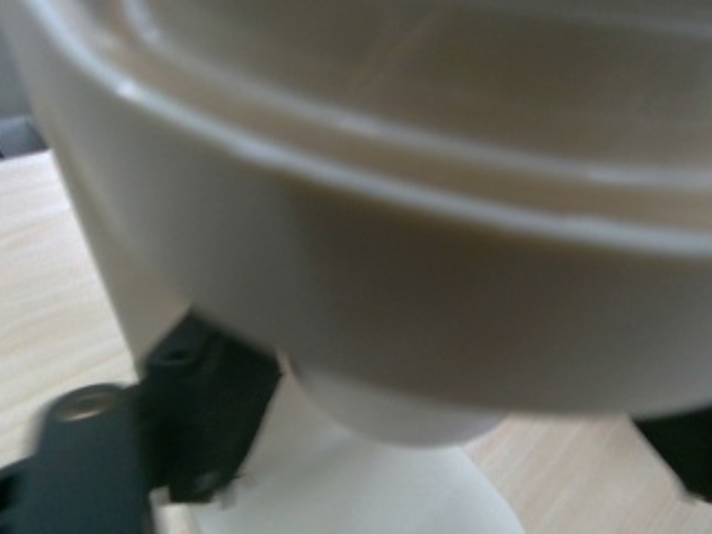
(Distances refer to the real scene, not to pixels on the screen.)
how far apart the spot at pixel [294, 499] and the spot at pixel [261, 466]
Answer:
Roughly 2.0 cm.
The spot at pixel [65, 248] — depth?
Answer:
Roughly 31.7 cm.
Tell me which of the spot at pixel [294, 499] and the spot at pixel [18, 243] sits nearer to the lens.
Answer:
The spot at pixel [294, 499].
